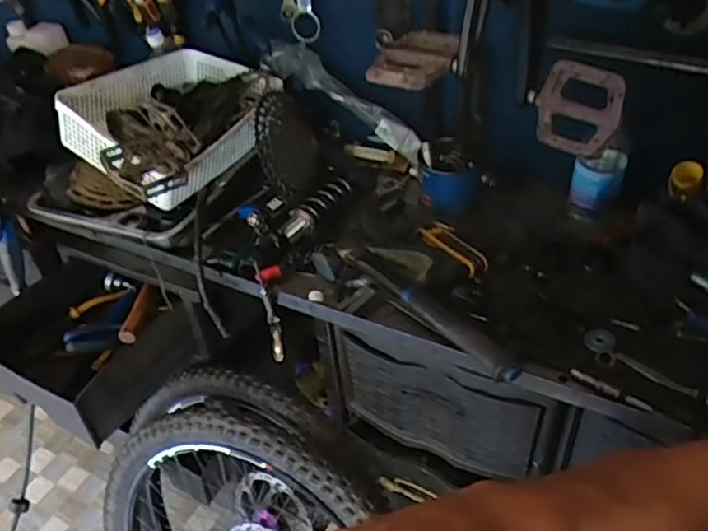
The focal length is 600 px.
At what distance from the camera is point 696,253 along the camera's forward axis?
0.82m

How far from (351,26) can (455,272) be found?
488 millimetres

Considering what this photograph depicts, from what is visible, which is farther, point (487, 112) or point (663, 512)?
point (487, 112)

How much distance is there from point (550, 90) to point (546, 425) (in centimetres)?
42.4

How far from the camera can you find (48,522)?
1531mm

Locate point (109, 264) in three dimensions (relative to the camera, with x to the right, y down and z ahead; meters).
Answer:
(-0.461, -0.002, 1.135)

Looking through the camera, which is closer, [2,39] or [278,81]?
[278,81]

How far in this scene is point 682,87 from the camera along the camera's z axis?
832 millimetres

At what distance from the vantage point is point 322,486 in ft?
2.96

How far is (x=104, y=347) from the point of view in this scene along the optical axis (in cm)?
107.2

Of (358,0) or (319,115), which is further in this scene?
(319,115)

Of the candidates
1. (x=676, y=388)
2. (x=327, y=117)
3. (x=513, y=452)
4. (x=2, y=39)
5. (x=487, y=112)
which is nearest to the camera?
(x=676, y=388)

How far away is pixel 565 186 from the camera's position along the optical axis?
1.02 metres

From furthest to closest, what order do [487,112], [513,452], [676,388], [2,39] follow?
[2,39] → [487,112] → [513,452] → [676,388]

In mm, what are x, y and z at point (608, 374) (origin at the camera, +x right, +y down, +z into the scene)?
(306, 132, 714)

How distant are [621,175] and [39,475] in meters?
1.63

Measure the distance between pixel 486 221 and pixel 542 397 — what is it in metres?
0.30

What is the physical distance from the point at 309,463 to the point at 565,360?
16.38 inches

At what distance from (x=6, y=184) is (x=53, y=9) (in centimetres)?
43.4

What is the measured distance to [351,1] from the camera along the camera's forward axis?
1000mm

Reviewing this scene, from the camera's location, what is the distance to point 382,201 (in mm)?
1056

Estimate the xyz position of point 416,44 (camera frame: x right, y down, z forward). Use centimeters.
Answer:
(7.8, -27.6, 74.2)

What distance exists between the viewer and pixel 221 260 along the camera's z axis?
36.73 inches
